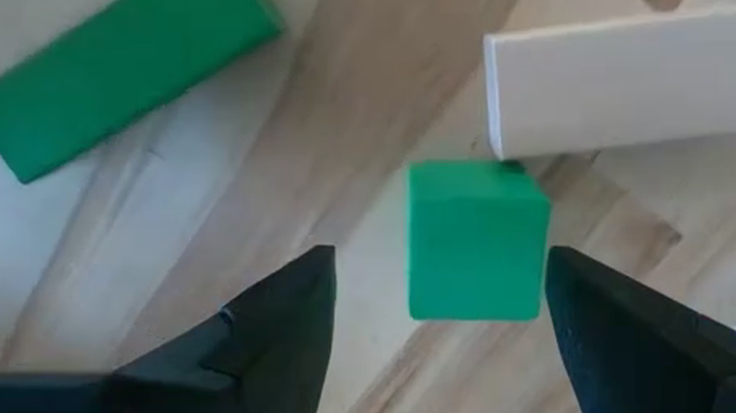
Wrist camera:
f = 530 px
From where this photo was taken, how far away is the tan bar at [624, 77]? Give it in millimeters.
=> approx. 120 millimeters
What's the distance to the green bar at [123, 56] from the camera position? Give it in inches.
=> approx. 5 inches
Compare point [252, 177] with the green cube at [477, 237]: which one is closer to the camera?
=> the green cube at [477, 237]
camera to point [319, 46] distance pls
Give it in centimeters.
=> approx. 13 centimeters
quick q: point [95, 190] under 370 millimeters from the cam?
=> yes
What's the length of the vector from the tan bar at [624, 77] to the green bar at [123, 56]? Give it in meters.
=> approx. 0.12 meters
